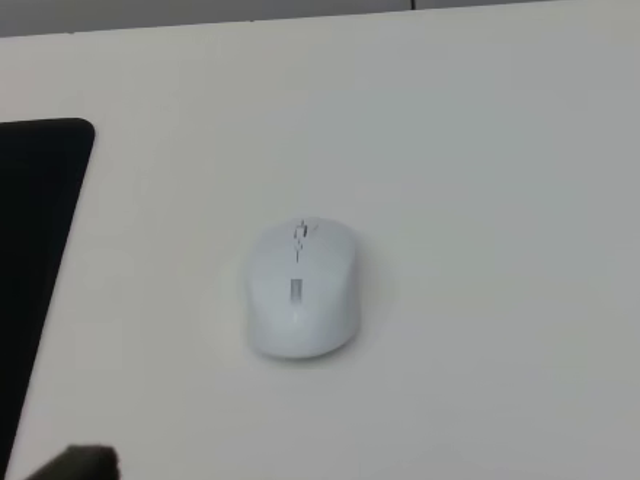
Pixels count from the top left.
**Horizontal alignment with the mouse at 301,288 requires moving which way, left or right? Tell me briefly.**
That's left.

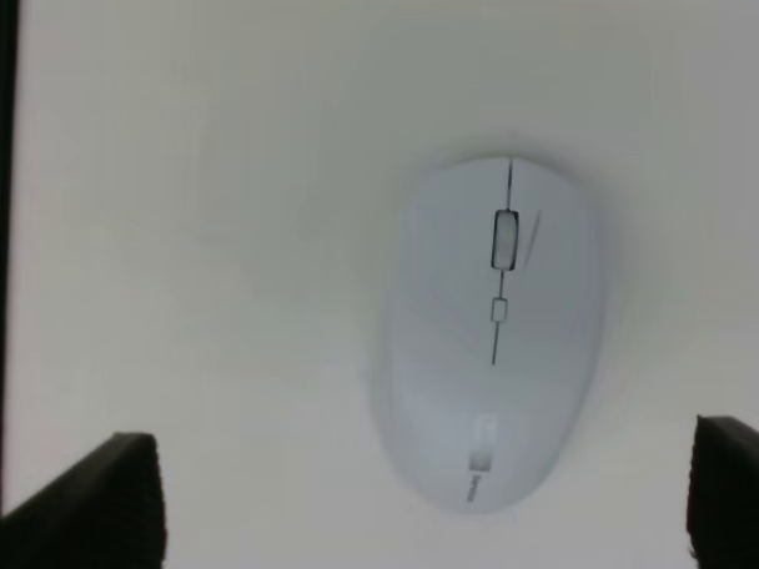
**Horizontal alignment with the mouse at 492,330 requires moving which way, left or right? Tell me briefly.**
That's right.

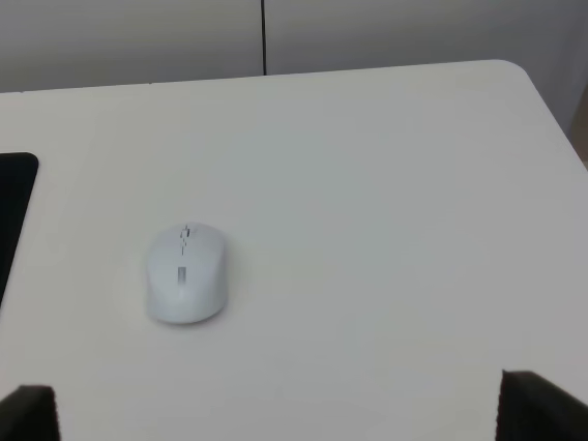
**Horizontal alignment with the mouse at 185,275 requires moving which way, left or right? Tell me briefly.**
That's left.

